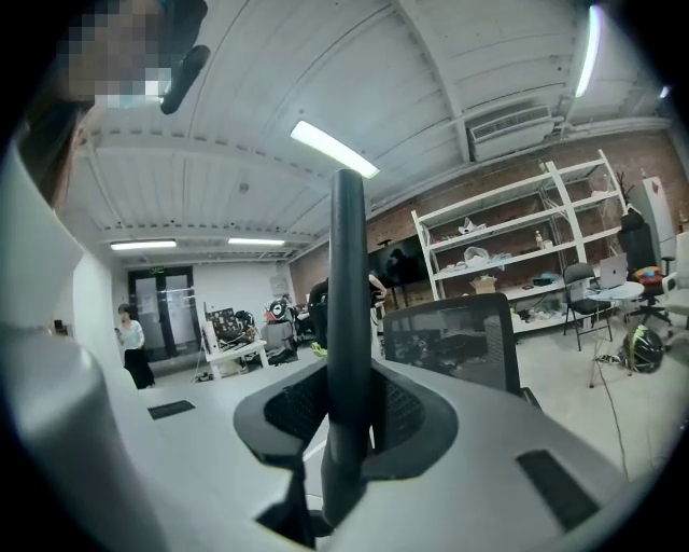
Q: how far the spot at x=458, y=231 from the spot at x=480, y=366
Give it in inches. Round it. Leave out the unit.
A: 104
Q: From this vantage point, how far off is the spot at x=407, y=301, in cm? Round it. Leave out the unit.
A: 290
